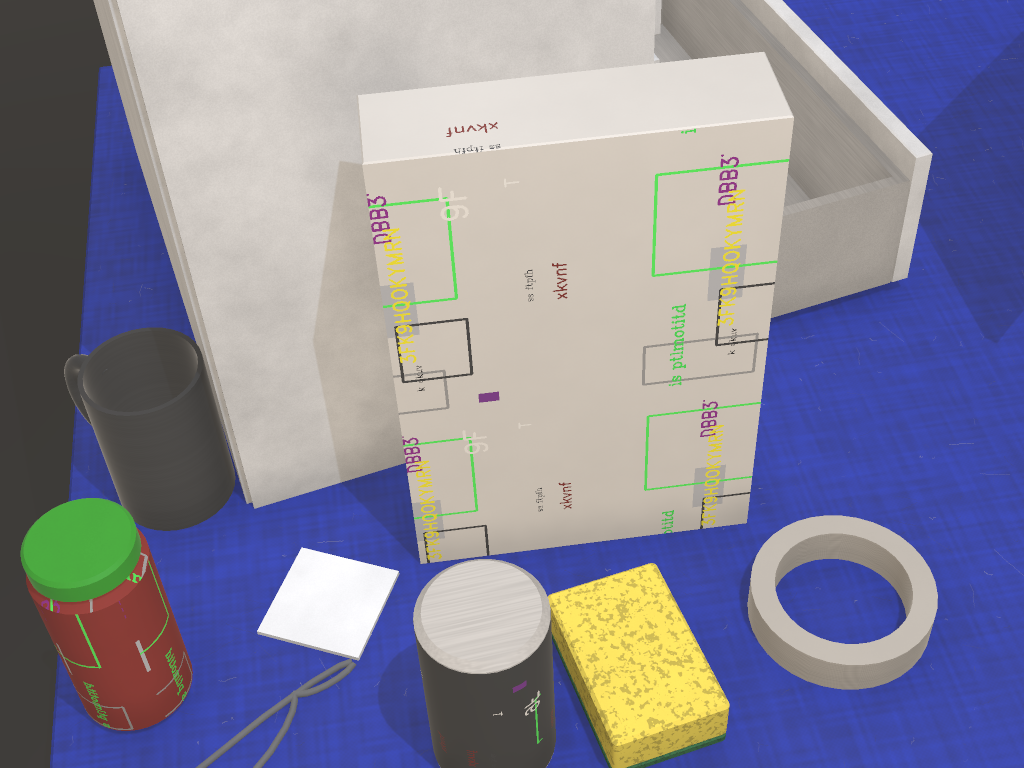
From the viewpoint of this shot, is the can at pixel (487,666) under 20 inches away?
Options: No | Yes

No

camera to the box at pixel (578,296) distance pls
Options: 28.3 inches | 59.8 inches | 6.3 inches | 13.4 inches

28.3 inches

How far from the camera would you say the mug at pixel (164,442) is?
Options: 13.4 inches | 50.9 inches | 32.7 inches | 21.0 inches

32.7 inches

Which is the more faraway one, the spot at pixel (409,670) or the spot at pixel (460,269)?
Options: the spot at pixel (409,670) | the spot at pixel (460,269)

the spot at pixel (409,670)

From where this photo was taken, how far away is the spot at pixel (819,22)?
Options: 25.4 inches | 49.2 inches | 185.3 inches | 95.5 inches

49.2 inches

